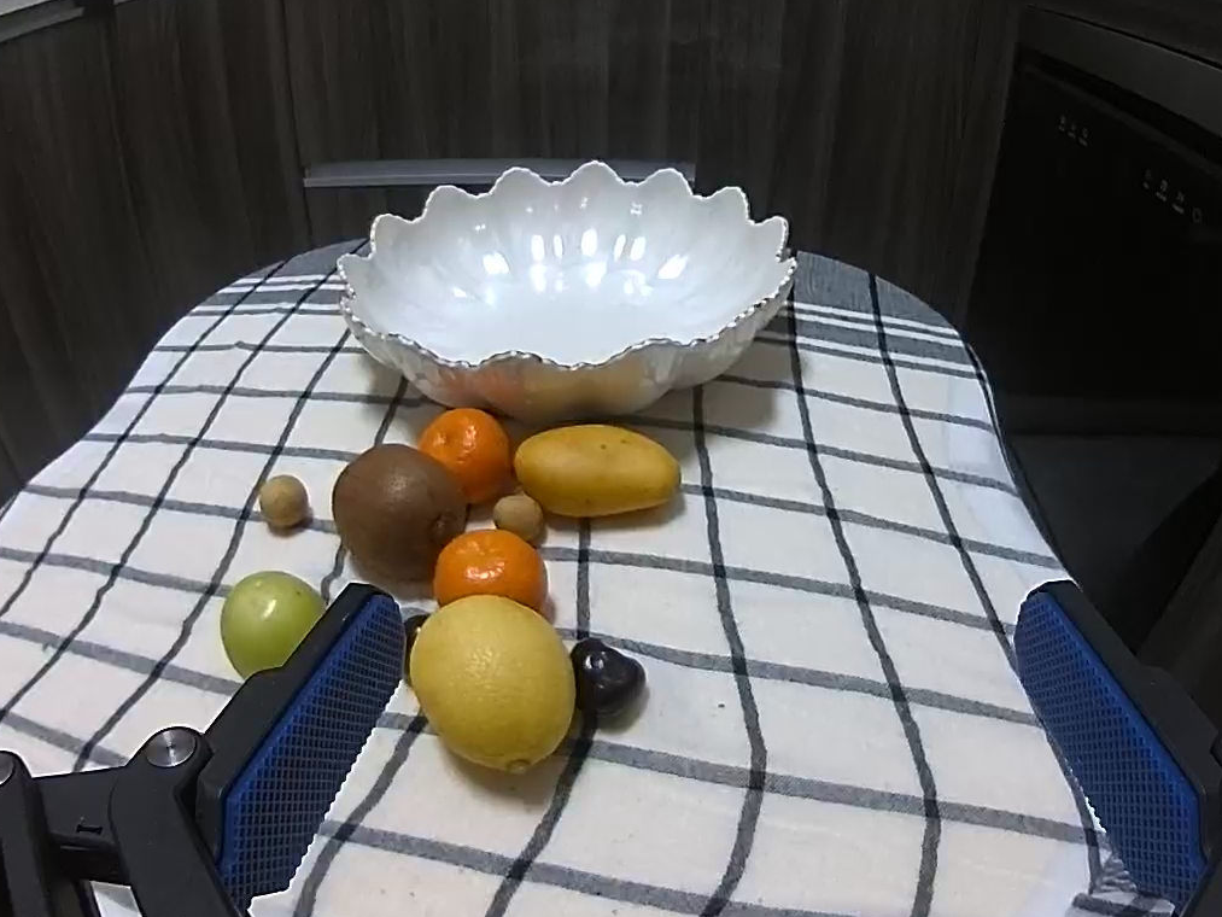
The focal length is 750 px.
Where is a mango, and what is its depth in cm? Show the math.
Position in the image: (596, 467)
Edge pixels: (515, 478), (678, 463)
Size in pixels = sqrt((678 - 515)^2 + (478 - 463)^2) = 164 px
True size ≈ 7.6 cm
Depth = focal length * true size / size in pixels = 750 * 7.6 / 164 = 34.8 cm
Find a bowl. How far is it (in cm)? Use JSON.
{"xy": [566, 290], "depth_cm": 52.7}
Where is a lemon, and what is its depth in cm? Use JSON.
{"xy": [490, 682], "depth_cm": 21.0}
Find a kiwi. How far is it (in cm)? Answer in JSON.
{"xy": [397, 509], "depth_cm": 28.0}
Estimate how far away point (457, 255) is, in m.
0.517
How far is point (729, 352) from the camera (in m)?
0.388
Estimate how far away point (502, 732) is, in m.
0.205
